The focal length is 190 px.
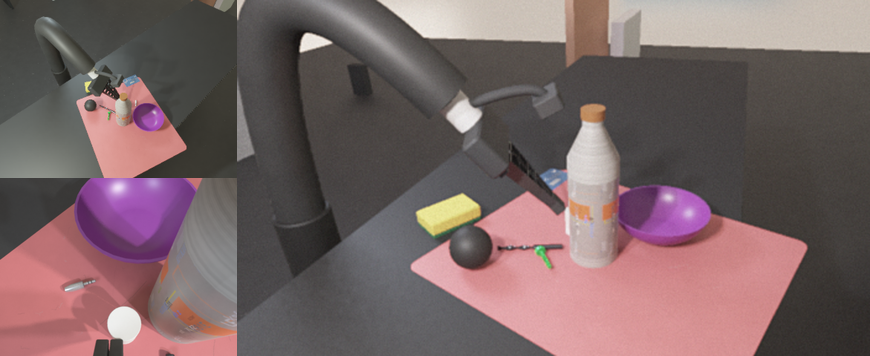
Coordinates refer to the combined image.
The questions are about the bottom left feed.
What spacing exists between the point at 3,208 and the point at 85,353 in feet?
0.74

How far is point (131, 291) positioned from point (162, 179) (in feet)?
0.49

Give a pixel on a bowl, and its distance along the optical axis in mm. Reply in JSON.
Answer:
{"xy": [133, 215], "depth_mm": 247}

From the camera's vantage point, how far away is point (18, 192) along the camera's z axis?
27.7cm

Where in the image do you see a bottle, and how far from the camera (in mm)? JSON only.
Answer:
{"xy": [200, 269], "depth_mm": 72}

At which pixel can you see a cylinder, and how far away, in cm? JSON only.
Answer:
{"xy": [124, 324], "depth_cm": 15.4}

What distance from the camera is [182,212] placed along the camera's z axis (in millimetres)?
230

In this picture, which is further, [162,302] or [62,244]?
[62,244]

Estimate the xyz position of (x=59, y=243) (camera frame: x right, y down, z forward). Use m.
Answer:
(-0.075, -0.030, 0.236)

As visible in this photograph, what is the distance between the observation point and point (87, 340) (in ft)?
0.61

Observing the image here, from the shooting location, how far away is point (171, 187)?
0.779 feet

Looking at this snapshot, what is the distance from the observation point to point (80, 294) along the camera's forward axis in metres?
0.21

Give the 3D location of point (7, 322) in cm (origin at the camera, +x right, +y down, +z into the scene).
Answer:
(-11.6, 5.8, 19.5)

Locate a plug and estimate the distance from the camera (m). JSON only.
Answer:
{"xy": [77, 286], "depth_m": 0.202}

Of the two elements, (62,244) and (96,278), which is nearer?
(96,278)

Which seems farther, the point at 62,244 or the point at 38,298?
the point at 62,244

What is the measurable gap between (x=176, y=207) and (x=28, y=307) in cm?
21.0

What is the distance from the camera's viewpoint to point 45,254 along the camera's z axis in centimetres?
22.9

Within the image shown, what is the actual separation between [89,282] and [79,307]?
0.03 meters

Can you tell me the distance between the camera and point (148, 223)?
24.2 centimetres

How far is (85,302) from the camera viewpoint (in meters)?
0.20
